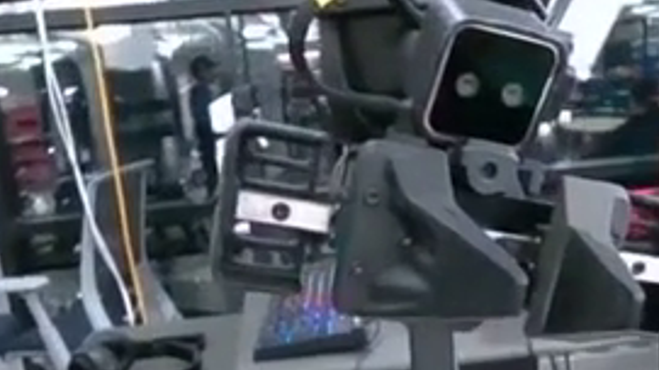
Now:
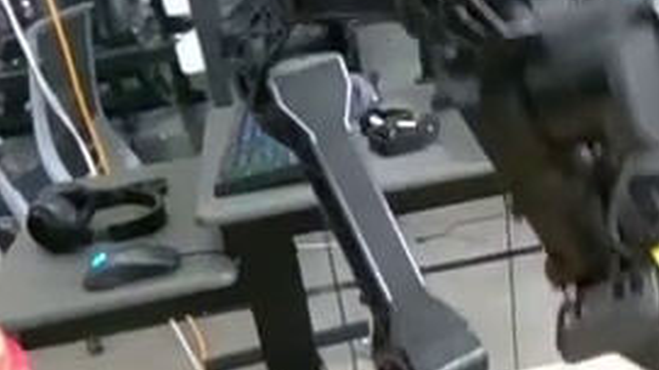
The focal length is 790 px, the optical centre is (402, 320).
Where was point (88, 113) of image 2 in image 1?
[133, 261]
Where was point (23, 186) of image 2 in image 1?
[63, 326]
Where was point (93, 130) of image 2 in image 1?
[136, 276]
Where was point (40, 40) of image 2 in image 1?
[98, 192]
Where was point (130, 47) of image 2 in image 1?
[178, 200]
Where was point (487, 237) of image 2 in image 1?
out of view
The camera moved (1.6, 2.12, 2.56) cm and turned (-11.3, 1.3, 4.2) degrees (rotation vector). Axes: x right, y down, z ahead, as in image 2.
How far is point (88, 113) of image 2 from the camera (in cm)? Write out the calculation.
Same point in image 1: (133, 261)
Lens distortion: small
With the camera's turn undone = (133, 261) rotated by (11.3, -1.3, -4.2) degrees = (94, 121)
Shift in y = 121 - 113 = 8 px, too small to triangulate
Depth by eye ~ 267.3 cm
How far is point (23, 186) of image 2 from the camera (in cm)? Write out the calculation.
Same point in image 1: (63, 326)
Lens distortion: small
With the camera's turn undone = (63, 326) rotated by (11.3, -1.3, -4.2) degrees = (32, 194)
Shift in x = 32 - 23 = 9 px, too small to triangulate
Depth by eye ~ 274.4 cm
